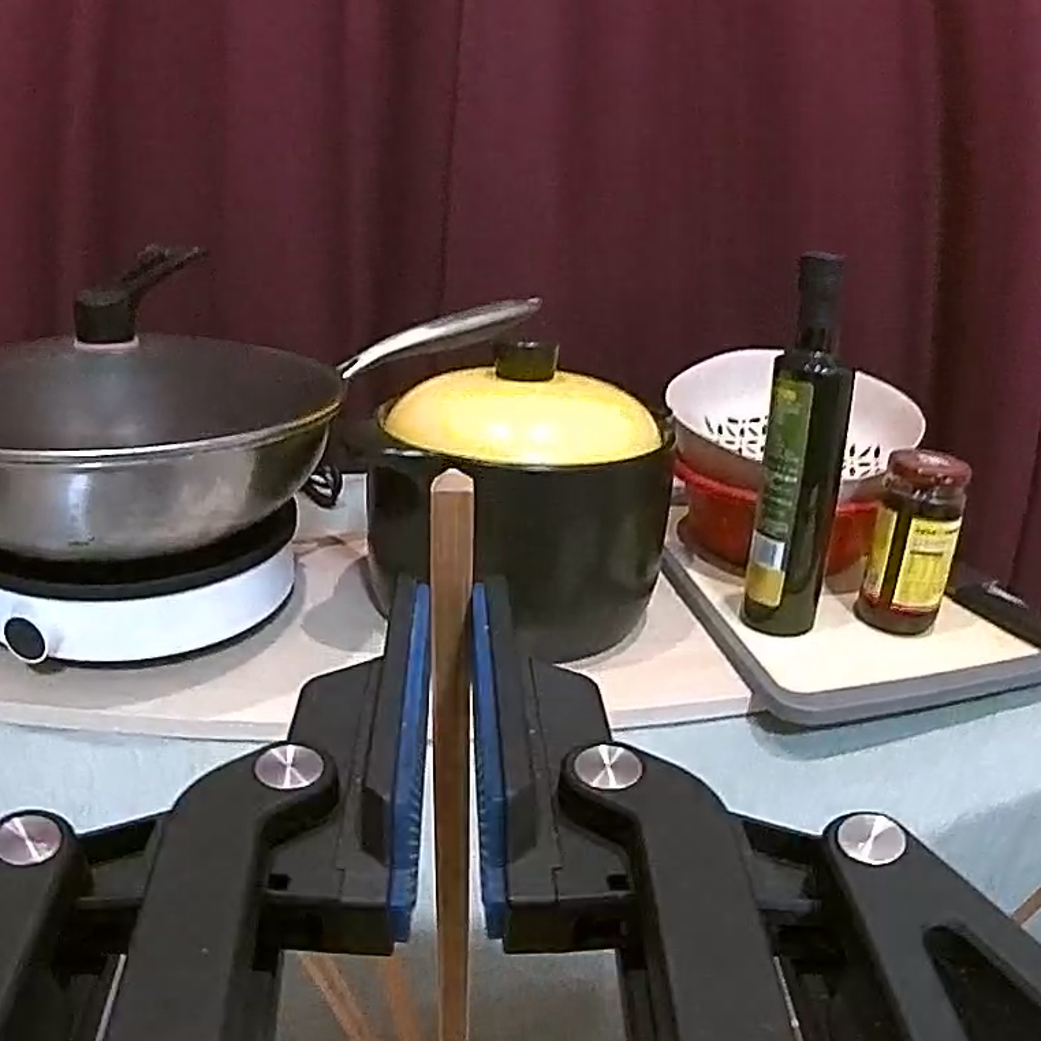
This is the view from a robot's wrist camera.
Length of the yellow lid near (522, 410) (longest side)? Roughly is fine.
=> 7 in
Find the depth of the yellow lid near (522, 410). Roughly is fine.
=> 21 in
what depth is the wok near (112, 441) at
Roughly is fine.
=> 17 in
